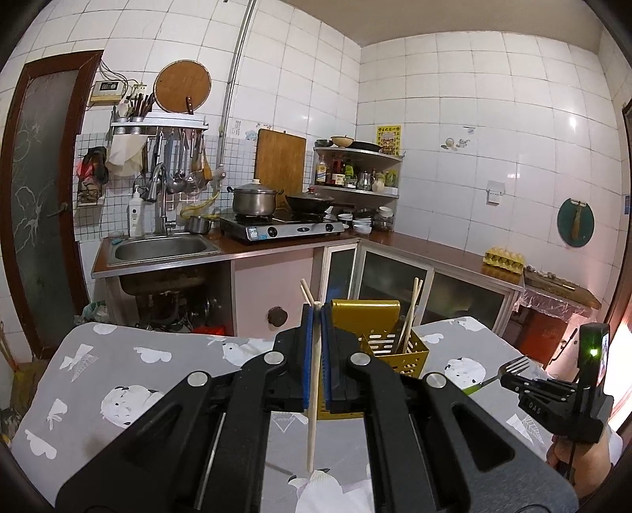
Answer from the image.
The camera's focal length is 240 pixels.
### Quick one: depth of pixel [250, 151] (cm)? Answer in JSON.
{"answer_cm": 152}

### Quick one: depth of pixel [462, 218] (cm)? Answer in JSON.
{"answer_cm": 161}

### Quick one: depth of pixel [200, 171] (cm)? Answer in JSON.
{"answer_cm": 127}

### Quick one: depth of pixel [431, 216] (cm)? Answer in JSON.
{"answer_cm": 179}

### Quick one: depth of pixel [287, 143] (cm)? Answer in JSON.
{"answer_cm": 169}

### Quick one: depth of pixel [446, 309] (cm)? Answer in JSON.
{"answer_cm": 128}

